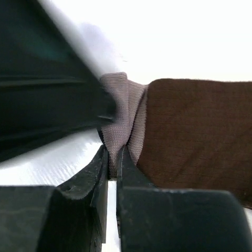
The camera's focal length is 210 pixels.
> Quick one: depth of the spot at pixel 4,177? (in inches)
7.2 inches
> Checking: how far is the dark brown fabric sock at 212,131 from my camera right now? (in inches)
5.4 inches
> What's the camera's distance to the spot at pixel 56,159? (in inches)
6.7 inches
> Which of these two is further from the camera: the spot at pixel 225,87, the spot at pixel 56,146?
the spot at pixel 56,146
